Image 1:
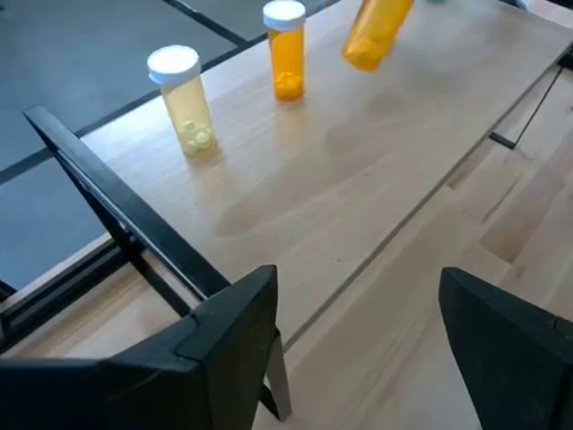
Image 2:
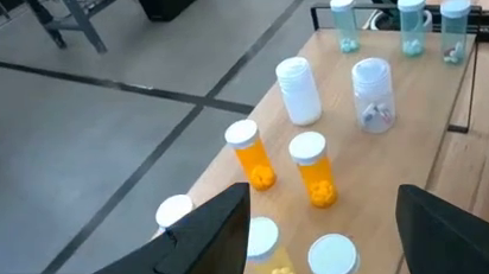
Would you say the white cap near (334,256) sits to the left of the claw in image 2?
no

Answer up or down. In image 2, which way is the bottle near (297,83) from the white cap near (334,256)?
up

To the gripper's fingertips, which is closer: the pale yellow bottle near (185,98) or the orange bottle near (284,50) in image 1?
pale yellow bottle

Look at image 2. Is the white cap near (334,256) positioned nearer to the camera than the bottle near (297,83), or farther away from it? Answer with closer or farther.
closer

